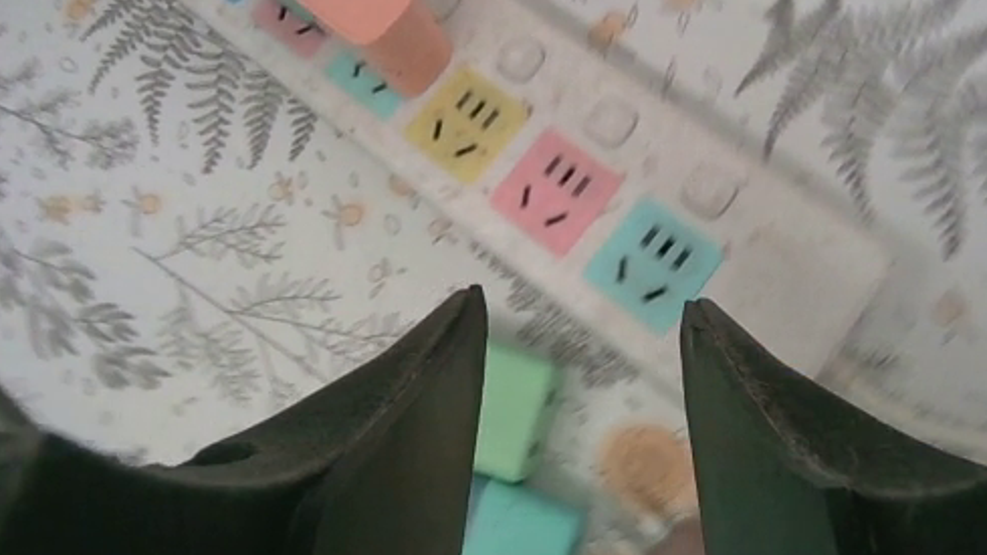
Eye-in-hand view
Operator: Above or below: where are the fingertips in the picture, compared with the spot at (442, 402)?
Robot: The fingertips appear above the spot at (442, 402) in the picture.
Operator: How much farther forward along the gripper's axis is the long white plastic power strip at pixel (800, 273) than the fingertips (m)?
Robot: Looks like 0.065 m.
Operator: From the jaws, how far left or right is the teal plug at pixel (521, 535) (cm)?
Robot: 2.0 cm left, more or less.
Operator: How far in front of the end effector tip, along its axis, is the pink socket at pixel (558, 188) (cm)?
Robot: 9.8 cm.
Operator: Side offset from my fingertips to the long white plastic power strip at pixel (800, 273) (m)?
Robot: 0.067 m right, approximately.
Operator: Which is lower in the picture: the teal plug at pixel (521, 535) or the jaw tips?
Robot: The teal plug at pixel (521, 535) is lower in the picture.
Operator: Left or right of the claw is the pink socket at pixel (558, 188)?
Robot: left
